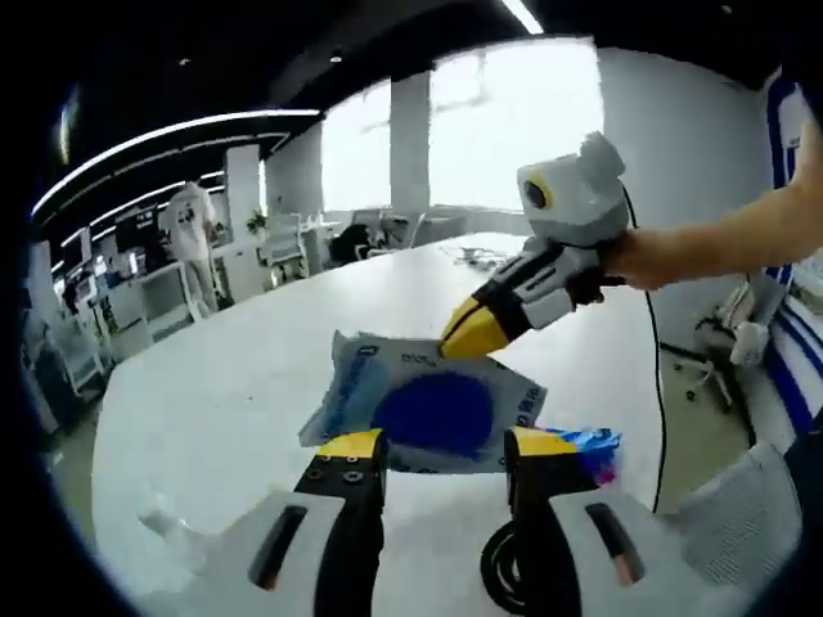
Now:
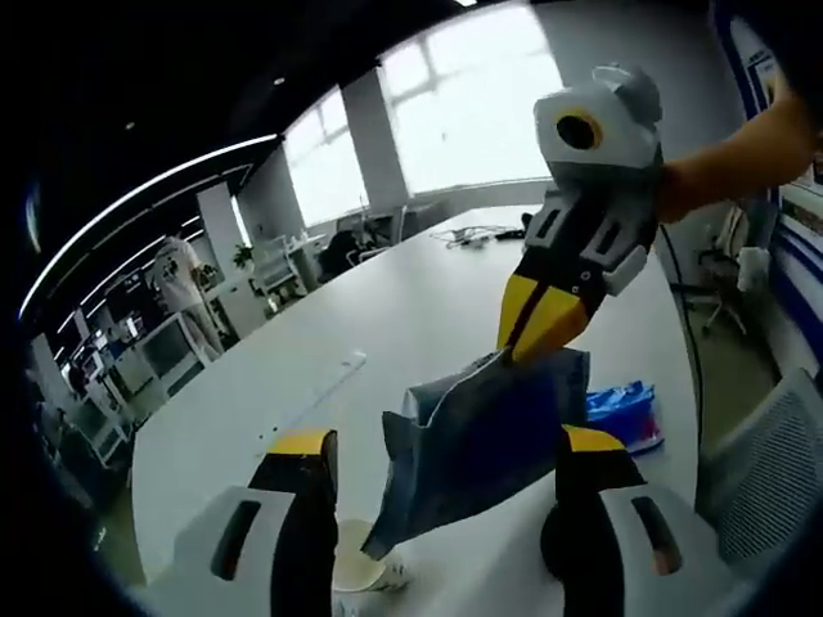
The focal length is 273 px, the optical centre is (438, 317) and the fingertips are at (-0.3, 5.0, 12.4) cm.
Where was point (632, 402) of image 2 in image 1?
[597, 446]
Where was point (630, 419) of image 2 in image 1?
[593, 461]
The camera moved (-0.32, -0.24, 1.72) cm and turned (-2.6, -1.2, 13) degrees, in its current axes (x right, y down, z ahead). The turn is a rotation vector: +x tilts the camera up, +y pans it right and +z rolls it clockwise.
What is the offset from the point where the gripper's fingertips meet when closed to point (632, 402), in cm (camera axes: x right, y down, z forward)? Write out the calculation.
In image 1: (597, 446)
Lens distortion: too large to triangulate
Depth ≈ 24.2 cm
Right of the camera ≈ 22.1 cm
Down from the camera ≈ 9.8 cm
From the fingertips = (right, down, depth) − fingertips = (22.1, 9.8, 24.2) − (-0.3, 5.0, 12.4) = (22.4, 4.8, 11.8) cm
Between the fingers? no
